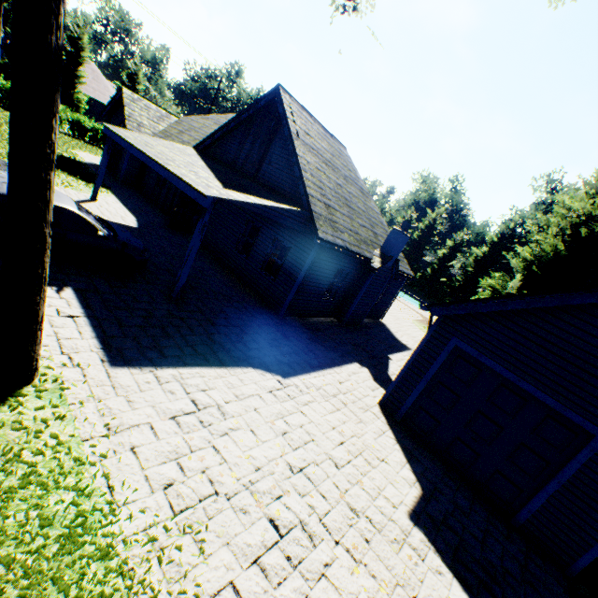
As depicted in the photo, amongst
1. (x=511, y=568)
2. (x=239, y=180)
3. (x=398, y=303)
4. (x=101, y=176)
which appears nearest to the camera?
(x=511, y=568)

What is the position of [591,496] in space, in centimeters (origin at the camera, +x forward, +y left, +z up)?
(631, -618, -417)

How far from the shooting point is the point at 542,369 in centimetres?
693

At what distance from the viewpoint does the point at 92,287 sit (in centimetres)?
759

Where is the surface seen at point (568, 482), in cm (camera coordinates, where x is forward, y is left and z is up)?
(654, -590, -402)

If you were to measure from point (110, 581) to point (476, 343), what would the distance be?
324 inches

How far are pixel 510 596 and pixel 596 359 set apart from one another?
488cm

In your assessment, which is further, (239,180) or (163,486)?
(239,180)

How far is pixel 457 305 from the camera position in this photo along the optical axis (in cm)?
753

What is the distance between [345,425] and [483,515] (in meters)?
3.64

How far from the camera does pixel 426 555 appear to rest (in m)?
5.18

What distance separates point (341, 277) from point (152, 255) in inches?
316

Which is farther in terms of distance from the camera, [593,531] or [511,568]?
[593,531]

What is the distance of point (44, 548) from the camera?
307cm

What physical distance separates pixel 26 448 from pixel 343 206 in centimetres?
1243

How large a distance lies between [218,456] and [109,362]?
2745mm

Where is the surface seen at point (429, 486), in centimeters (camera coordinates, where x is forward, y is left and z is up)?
(688, -300, -431)

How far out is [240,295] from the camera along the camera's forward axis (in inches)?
465

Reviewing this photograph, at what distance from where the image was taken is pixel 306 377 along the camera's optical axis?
862cm

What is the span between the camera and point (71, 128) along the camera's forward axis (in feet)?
86.2

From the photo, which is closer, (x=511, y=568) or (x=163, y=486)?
(x=163, y=486)

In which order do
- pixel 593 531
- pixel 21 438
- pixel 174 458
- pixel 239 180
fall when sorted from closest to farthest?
pixel 21 438 < pixel 174 458 < pixel 593 531 < pixel 239 180

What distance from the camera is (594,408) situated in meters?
6.37
